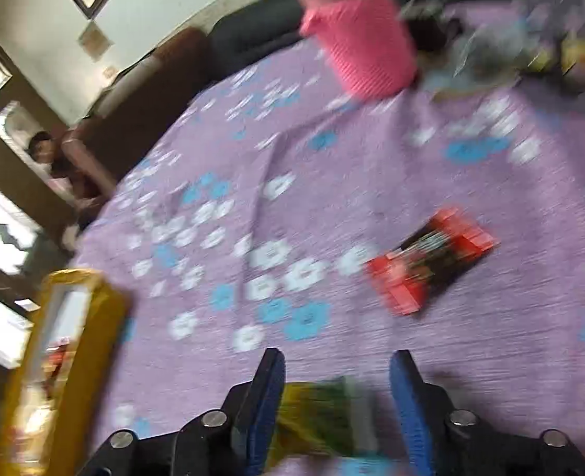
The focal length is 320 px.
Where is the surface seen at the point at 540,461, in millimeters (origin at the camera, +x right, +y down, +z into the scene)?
(58, 52, 45)

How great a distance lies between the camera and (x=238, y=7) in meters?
1.408

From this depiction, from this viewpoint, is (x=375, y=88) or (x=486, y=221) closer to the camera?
(x=486, y=221)

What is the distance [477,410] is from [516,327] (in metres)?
0.040

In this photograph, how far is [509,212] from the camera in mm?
140

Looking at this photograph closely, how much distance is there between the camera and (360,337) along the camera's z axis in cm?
14.9

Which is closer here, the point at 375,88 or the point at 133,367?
the point at 133,367

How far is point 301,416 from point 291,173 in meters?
0.187

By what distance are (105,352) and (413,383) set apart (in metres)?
0.284

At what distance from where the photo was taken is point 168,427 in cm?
17.6

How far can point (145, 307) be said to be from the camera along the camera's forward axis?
26.6 cm

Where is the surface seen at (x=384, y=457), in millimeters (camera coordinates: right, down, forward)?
(36, 92, 108)

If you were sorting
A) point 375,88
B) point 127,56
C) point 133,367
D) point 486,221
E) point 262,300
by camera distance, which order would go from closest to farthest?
1. point 486,221
2. point 262,300
3. point 133,367
4. point 375,88
5. point 127,56

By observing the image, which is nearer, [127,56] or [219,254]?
[219,254]

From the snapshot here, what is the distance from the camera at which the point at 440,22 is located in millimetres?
250

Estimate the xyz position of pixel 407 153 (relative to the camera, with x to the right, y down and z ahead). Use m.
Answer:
(0.077, -0.059, 0.205)

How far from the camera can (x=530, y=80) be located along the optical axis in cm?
18.9

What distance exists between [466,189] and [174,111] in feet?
5.203

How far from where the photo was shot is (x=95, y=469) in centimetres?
5.0

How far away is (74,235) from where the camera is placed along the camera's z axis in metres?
2.221

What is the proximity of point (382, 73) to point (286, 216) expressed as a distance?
15.7 cm

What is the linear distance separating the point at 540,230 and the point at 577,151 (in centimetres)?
6.9

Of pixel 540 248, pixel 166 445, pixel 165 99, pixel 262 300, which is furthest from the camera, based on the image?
pixel 165 99
